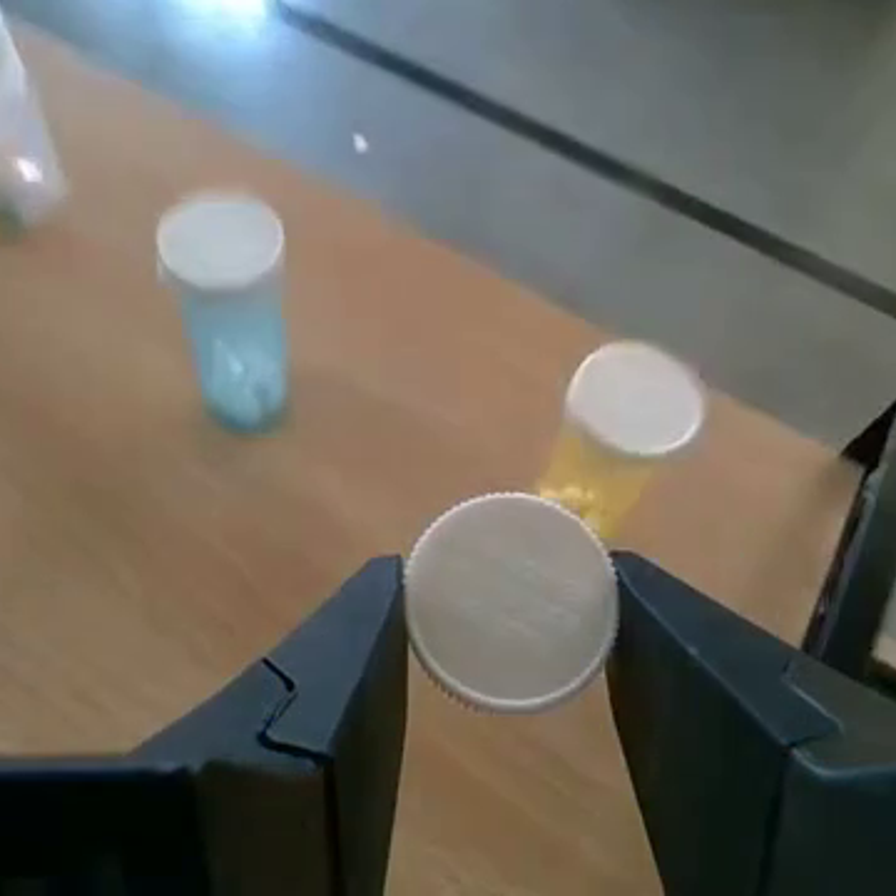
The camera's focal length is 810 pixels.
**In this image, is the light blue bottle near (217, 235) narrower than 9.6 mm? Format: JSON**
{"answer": false}

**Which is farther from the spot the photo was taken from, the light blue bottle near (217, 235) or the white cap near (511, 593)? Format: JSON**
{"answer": "light blue bottle"}

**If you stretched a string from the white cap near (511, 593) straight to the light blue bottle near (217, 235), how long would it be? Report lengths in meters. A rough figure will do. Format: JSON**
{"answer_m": 0.11}

